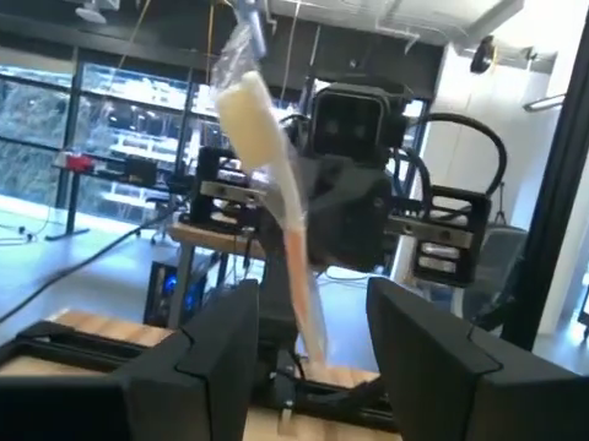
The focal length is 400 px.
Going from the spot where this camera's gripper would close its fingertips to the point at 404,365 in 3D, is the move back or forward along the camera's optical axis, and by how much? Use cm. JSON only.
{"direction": "back", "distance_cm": 2.6}

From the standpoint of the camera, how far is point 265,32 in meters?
4.249

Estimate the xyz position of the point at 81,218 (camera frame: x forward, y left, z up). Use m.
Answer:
(4.364, 2.397, 0.022)

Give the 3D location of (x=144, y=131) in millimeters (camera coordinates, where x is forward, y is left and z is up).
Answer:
(4314, 1658, 980)

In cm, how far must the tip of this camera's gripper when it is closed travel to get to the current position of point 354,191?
12.0

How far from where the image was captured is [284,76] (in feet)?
14.177

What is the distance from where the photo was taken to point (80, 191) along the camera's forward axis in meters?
4.318

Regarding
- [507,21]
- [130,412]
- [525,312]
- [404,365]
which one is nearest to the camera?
[130,412]

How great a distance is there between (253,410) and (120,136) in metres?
4.350

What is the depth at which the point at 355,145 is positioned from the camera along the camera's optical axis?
261mm

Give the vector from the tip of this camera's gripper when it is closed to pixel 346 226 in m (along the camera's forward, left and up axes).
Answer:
(0.104, -0.021, 0.017)

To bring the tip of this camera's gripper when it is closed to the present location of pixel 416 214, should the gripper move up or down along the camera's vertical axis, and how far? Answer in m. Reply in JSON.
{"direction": "up", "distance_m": 0.023}

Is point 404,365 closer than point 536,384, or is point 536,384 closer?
point 536,384

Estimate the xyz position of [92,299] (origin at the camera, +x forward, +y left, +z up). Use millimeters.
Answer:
(2850, 1485, -581)

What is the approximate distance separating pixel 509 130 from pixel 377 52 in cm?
160.9

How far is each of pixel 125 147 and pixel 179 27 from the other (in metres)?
1.412

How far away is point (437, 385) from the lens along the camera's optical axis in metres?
0.070

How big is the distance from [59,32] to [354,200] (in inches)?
201.93

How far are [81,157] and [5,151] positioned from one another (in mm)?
1208

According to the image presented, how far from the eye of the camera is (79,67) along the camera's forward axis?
4.224m

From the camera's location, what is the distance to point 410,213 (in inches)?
9.77

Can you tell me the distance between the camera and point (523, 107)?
4.110 metres

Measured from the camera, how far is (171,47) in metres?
4.199

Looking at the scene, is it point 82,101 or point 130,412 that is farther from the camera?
point 82,101

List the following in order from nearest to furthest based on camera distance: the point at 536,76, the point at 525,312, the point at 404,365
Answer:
the point at 404,365 → the point at 525,312 → the point at 536,76

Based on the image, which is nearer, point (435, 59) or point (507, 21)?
point (507, 21)

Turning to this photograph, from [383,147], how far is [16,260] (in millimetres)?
3870
